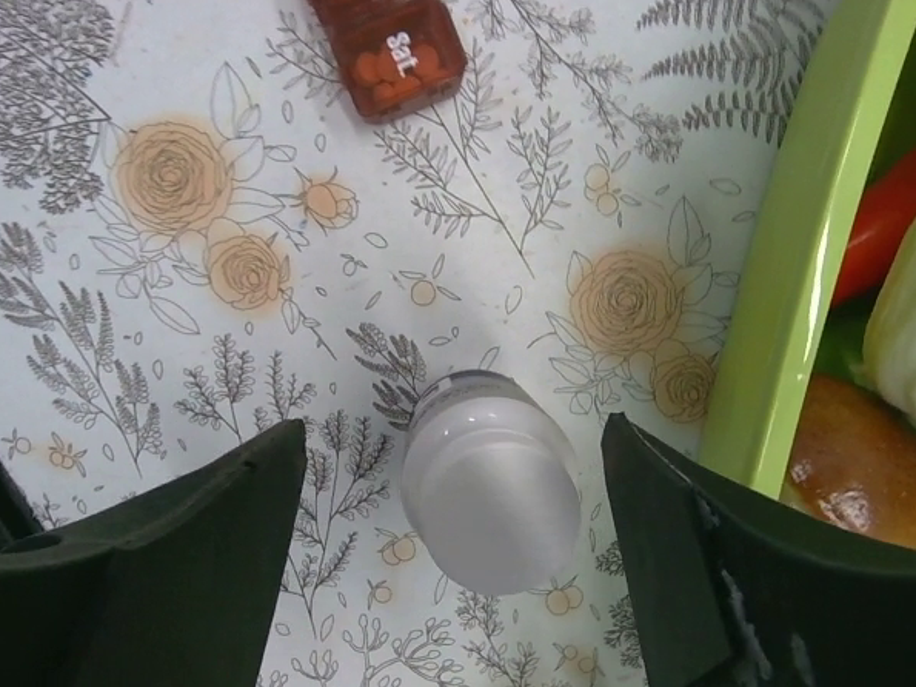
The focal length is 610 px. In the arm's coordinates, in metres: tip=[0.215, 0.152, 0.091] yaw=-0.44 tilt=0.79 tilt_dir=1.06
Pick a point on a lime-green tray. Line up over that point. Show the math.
Lime-green tray: pixel (876, 93)
Where the gripper would land: (455, 432)
Offset right in the image: about 0.103 m
Offset up in the image: about 0.083 m
Image right, in the arm's axes = (cos(yaw), sin(yaw)) = (cos(-0.44), sin(-0.44)) = (0.905, -0.426)
Image up, in the arm's axes = (-sin(yaw), cos(yaw)) = (0.426, 0.905)
Move = offset right * image right + offset up * image up = 0.103 * (0.905, -0.426) + 0.083 * (0.426, 0.905) = (0.129, 0.031) m
Goal = tip + move = (0.215, 0.152) + (0.129, 0.031) = (0.344, 0.183) m
Length of the move = sqrt(0.129^2 + 0.031^2) = 0.133 m
Lined up to begin with (within 0.02 m)? 0.133 >= 0.02, so no
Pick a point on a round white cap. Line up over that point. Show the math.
Round white cap: pixel (496, 510)
Where the gripper would land: (455, 432)
Offset right in the image: about 0.009 m
Offset up in the image: about -0.018 m
Image right, in the arm's axes = (cos(yaw), sin(yaw)) = (cos(-0.44), sin(-0.44)) = (0.905, -0.426)
Image up, in the arm's axes = (-sin(yaw), cos(yaw)) = (0.426, 0.905)
Move = offset right * image right + offset up * image up = 0.009 * (0.905, -0.426) + (-0.018) * (0.426, 0.905) = (0.000, -0.020) m
Goal = tip + move = (0.215, 0.152) + (0.000, -0.020) = (0.215, 0.132) m
Length of the move = sqrt(0.000^2 + (-0.020)^2) = 0.02000 m
Lined up to begin with (within 0.02 m)? 0.02000 >= 0.02, so no
